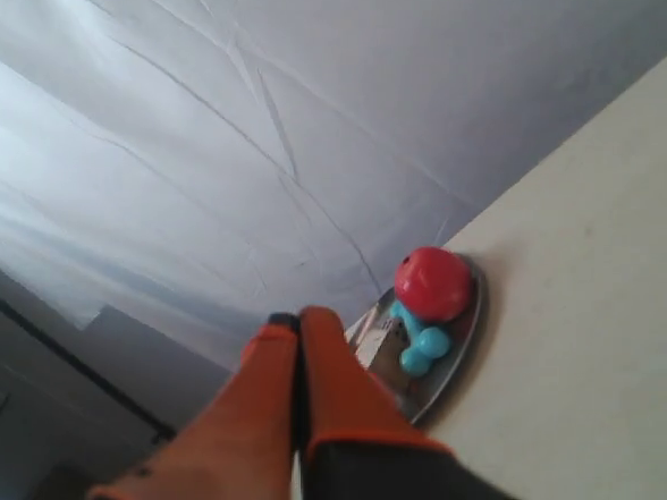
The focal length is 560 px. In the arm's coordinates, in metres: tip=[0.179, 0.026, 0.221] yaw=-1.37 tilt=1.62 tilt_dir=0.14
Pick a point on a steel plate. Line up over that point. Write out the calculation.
Steel plate: pixel (465, 342)
Going straight down, the gripper lands: below the picture
Gap right in the picture ≈ -0.069 m
Gap up in the picture ≈ 0.362 m
Picture right, in the arm's axes = (cos(yaw), sin(yaw)) = (cos(-1.37), sin(-1.37)) = (0.199, -0.980)
Picture up, in the arm's axes = (-sin(yaw), cos(yaw)) = (0.980, 0.199)
Move = gap right × picture right + gap up × picture up = -0.069 × (0.199, -0.980) + 0.362 × (0.980, 0.199) = (0.341, 0.140) m
Target = tip + move = (0.179, 0.026) + (0.341, 0.140) = (0.520, 0.166) m
Distance to move = √(0.341² + 0.140²) = 0.369 m
Lined up to begin with (within 0.02 m)? 0.369 ≥ 0.02, so no
